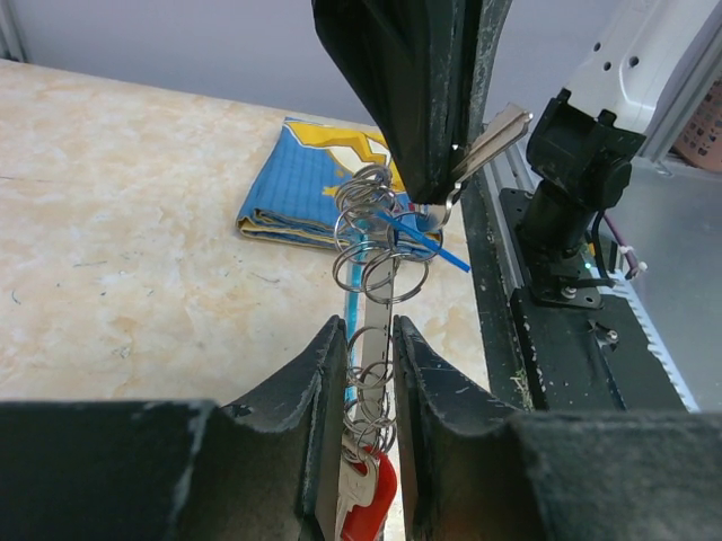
**Give me the depth of the spot at (416, 367). Measure in inches. Number only.**
3.8

**The spot at (387, 205) — depth? Measure in inches. Number only.**
5.3

**Depth of the spot at (600, 497) from the viewer? Measure in inches. Number only.**
1.2

**depth of the spot at (654, 312)
Measure in inches. Number only.**
16.7

**Is it more than 2.6 inches from the camera to the spot at (432, 170)? Reply YES or NO.**
YES

**How far would I have to move to get from the spot at (654, 312) to the spot at (432, 170) in a straight line? Measure in inches. Number only.**
16.2

